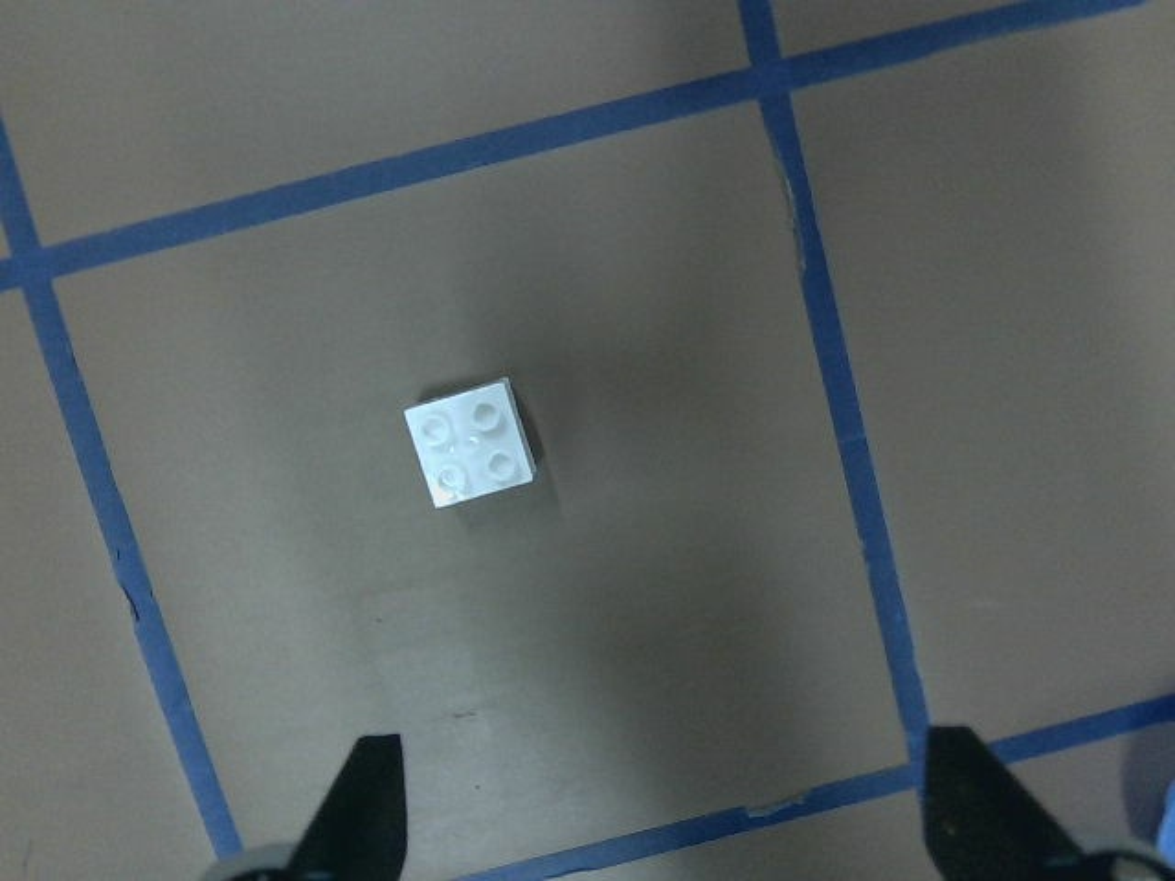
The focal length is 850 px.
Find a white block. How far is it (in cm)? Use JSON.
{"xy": [467, 435], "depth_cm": 26.1}
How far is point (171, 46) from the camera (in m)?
0.261
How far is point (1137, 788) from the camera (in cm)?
29.8
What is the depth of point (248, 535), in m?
0.281
